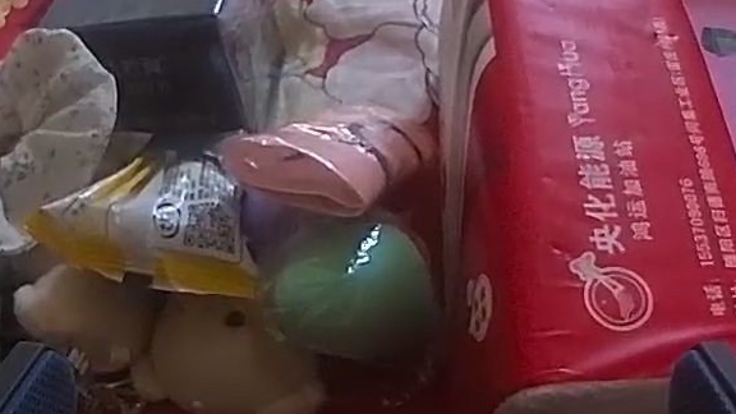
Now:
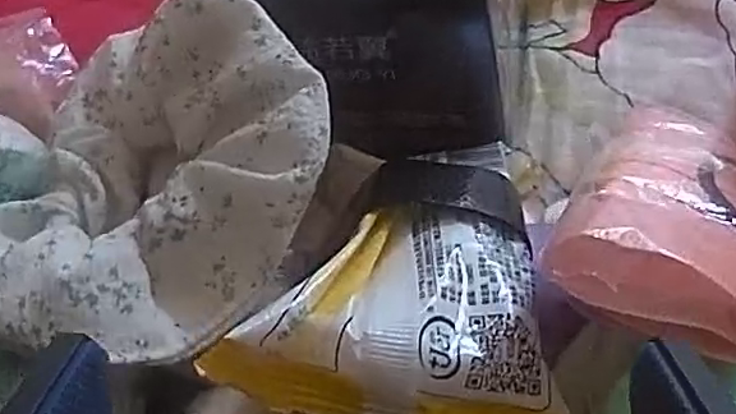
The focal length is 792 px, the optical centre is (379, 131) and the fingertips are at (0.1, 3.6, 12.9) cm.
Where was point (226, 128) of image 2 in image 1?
[53, 111]
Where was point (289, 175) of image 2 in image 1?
[89, 133]
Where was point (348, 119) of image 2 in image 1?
[141, 120]
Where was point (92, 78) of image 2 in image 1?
out of view
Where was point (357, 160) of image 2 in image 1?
[140, 137]
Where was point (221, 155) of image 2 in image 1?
[49, 126]
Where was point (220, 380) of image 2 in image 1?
[43, 255]
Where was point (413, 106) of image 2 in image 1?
[185, 111]
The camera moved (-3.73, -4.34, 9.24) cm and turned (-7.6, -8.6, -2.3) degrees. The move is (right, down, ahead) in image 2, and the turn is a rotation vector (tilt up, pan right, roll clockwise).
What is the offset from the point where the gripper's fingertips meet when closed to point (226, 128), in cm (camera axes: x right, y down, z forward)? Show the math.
Same point in image 1: (53, 111)
Lens distortion: large, but it has little effect on this depth
Corrected for the turn = (53, 111) rotated by (7.6, 8.6, 2.3) degrees = (185, -2)
Parallax in y = -2 − 128 = -130 px
Pixels from centre = -2 − 131 = -133 px
Depth = (focal length × move down − pixels from centre × move ahead) ÷ parallax = (792 × (-4.34) − (-133) × 9.24) ÷ (-130) = (-3437.28 − (-1228.92)) ÷ (-130) = -2208.36 ÷ (-130) = 17.0 cm
Right of the camera = (x − centre x) × depth ÷ focal length = (226 − 379) × 17.0 ÷ 792 = -3.3 cm
Down from the camera = (y − centre y) × depth ÷ focal length = (128 − 131) × 17.0 ÷ 792 = -0.1 cm
From the fingertips = (right, down, depth) − fingertips = (-3.3, -0.1, 17.0) − (0.1, 3.6, 12.9) = (-3.4, -3.7, 4.1) cm
Would closing now pinch that exact spot? no
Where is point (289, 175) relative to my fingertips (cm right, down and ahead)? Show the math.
Same point in image 1: (89, 133)
Lens distortion: small
Corrected for the turn = (89, 133) rotated by (7.6, 8.6, 2.3) degrees = (218, 20)
Parallax in y = 20 − 175 = -155 px
Pixels from centre = 20 − 131 = -111 px
Depth = (focal length × move down − pixels from centre × move ahead) ÷ parallax = (792 × (-4.34) − (-111) × 9.24) ÷ (-155) = (-3437.28 − (-1025.64)) ÷ (-155) = -2411.64 ÷ (-155) = 15.6 cm
Right of the camera = (x − centre x) × depth ÷ focal length = (289 − 379) × 15.6 ÷ 792 = -1.8 cm
Down from the camera = (y − centre y) × depth ÷ focal length = (175 − 131) × 15.6 ÷ 792 = 0.9 cm
From the fingertips = (right, down, depth) − fingertips = (-1.8, 0.9, 15.6) − (0.1, 3.6, 12.9) = (-1.9, -2.7, 2.7) cm
Would closing now pinch that exact spot? no
